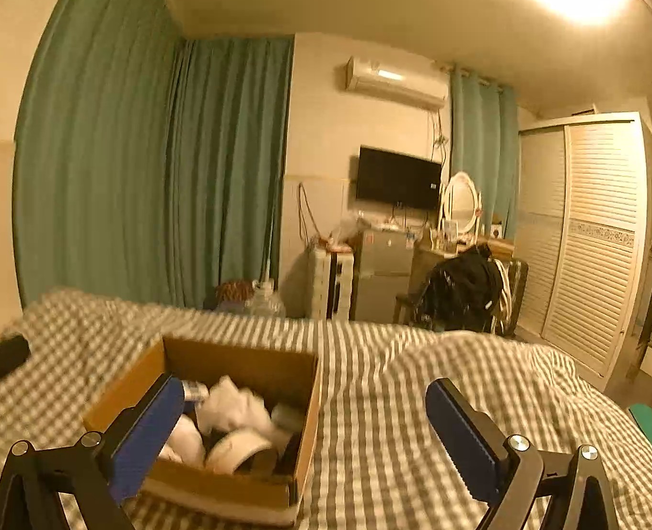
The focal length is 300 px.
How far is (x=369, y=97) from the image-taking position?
2.228 meters

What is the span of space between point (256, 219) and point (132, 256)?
3.491 feet

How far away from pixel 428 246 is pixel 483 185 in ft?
2.984

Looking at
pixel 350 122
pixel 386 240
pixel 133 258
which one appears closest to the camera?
pixel 133 258

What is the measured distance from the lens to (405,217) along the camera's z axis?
95.18 inches

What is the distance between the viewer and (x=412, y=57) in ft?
7.168

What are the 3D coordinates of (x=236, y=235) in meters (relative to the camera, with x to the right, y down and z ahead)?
(-0.732, -0.249, 2.352)

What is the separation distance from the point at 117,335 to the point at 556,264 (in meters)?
2.881

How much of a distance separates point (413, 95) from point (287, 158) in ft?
4.027

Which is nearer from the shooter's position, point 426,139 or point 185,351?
point 185,351

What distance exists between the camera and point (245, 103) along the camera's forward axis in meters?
2.115

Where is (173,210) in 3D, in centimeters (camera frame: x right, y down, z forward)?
(-119.1, -45.1, 208.3)

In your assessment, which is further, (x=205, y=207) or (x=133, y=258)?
(x=205, y=207)

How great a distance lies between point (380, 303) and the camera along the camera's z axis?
2.098m

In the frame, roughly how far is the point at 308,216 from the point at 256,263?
0.573 meters

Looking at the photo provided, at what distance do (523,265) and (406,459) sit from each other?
100.60 inches

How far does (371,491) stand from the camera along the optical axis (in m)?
0.239

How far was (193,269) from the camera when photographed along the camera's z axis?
227.0cm

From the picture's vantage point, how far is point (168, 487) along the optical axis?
184mm

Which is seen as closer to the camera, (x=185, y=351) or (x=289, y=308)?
(x=185, y=351)

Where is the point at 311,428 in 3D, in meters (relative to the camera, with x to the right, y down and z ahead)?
(-0.013, 0.160, 0.259)

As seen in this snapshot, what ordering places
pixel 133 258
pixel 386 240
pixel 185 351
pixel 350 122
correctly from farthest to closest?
pixel 350 122
pixel 386 240
pixel 133 258
pixel 185 351

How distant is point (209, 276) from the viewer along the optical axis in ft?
7.665
